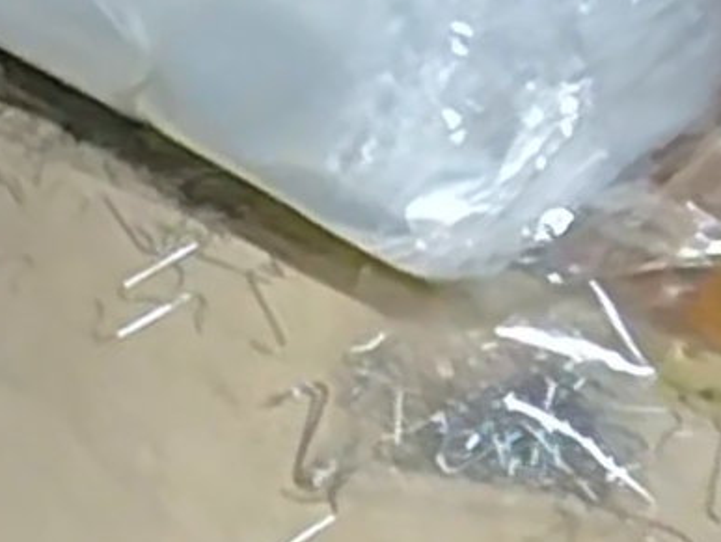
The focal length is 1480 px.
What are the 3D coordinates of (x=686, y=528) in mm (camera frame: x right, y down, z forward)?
(94, 74, 425)

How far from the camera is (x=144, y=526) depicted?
41.9 centimetres

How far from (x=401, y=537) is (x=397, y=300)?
8.7 cm

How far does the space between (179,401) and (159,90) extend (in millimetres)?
110

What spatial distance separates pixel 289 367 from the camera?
0.46m

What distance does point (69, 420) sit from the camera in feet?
1.45

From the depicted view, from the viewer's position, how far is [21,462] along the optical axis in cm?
43.1

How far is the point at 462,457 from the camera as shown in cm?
43.6

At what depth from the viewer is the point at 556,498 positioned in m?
0.43

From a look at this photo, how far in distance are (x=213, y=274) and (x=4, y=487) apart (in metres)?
0.10

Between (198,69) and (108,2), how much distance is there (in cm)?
4.5

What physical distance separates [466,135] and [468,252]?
38 mm

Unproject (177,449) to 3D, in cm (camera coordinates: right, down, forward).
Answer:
(-5.3, 5.2, 43.7)

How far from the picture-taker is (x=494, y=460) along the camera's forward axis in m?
0.43

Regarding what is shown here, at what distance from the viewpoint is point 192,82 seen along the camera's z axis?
49.2cm

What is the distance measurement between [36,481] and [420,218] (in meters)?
0.14

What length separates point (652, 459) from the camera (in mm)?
438

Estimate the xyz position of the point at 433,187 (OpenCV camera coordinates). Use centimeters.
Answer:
(2.3, -2.6, 46.4)
